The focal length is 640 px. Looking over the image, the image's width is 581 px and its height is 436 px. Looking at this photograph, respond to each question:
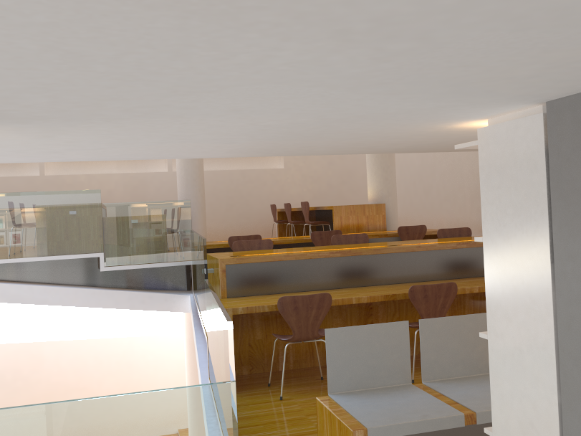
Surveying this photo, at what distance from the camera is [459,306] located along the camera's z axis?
217 inches

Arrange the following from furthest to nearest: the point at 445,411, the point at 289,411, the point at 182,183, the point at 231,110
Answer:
the point at 182,183, the point at 289,411, the point at 445,411, the point at 231,110

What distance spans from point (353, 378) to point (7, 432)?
5.30 ft

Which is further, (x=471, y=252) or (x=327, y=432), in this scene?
(x=471, y=252)

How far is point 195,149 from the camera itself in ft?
8.73

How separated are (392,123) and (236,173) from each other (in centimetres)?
993

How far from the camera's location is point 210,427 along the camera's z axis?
2954 mm

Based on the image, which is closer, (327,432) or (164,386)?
(327,432)

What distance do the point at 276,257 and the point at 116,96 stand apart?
12.4 feet

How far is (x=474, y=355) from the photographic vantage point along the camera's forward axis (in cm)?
343

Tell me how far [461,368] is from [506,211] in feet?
5.38

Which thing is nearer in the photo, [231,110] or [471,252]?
[231,110]

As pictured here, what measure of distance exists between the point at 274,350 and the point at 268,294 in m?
0.60

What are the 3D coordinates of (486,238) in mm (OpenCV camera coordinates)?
(656, 68, 2125)

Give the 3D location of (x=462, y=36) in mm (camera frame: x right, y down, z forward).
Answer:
(281, -297, 1031)

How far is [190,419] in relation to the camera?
2929 mm

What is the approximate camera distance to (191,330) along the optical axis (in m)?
9.86

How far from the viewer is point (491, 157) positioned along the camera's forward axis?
81.6 inches

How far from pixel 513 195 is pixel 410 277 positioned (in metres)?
3.53

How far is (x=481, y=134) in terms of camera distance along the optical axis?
2123mm

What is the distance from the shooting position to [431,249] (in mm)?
5477

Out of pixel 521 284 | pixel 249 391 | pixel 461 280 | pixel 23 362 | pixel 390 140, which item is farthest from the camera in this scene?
pixel 23 362

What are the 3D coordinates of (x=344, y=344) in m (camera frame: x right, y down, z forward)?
(0.27, 0.64, 3.24)
